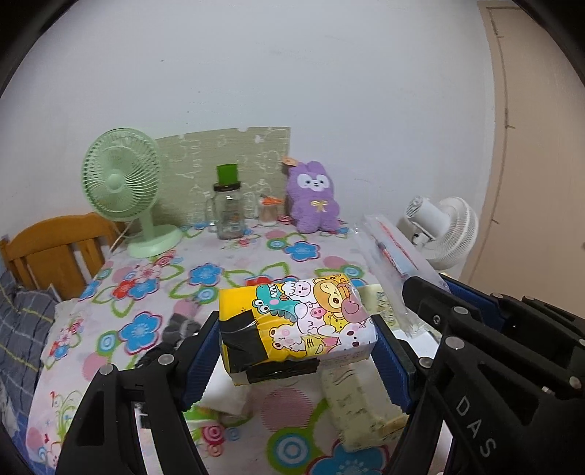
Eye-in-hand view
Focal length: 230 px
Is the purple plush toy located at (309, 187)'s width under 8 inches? Yes.
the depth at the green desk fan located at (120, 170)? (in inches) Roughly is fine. 13 inches.
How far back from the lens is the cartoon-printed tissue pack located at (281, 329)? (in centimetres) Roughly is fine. 10 centimetres.
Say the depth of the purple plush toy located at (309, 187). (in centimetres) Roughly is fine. 59 centimetres.
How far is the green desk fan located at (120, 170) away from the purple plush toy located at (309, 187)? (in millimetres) 470 millimetres.
